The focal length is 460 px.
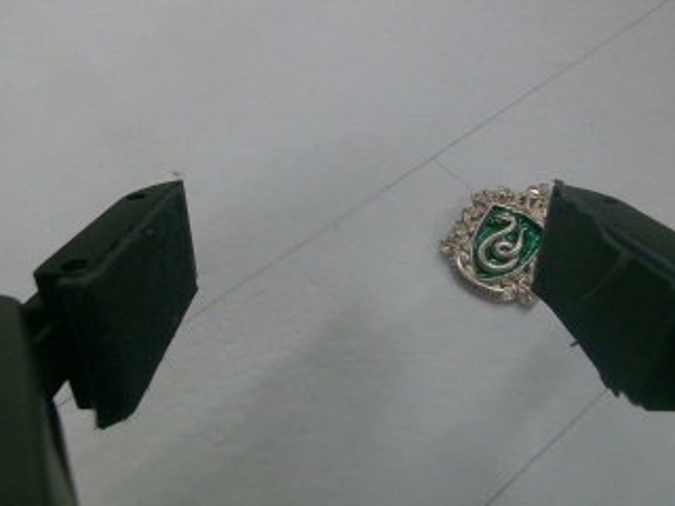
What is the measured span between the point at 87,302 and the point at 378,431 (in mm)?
86

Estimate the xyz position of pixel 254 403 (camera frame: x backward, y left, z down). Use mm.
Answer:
(-132, 24, 44)

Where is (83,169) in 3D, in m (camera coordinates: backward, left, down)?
(-0.188, 0.105, -0.034)

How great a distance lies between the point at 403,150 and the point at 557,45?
9.1cm

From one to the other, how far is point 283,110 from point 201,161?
0.041m

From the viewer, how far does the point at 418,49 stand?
0.208m

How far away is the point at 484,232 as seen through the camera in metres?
0.145

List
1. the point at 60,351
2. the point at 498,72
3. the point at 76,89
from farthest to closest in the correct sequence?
the point at 76,89 → the point at 498,72 → the point at 60,351

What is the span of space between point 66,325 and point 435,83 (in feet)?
0.568

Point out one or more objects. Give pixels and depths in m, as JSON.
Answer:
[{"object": "badge", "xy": [494, 245], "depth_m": 0.142}]

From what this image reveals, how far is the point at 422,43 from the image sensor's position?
0.210 m

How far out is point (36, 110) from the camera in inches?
8.27

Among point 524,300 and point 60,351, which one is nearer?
point 60,351

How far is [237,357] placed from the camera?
0.140 m

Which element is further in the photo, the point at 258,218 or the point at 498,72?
the point at 498,72

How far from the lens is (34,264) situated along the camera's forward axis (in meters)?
0.165

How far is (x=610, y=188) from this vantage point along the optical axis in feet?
0.524

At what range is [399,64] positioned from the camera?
8.05 inches
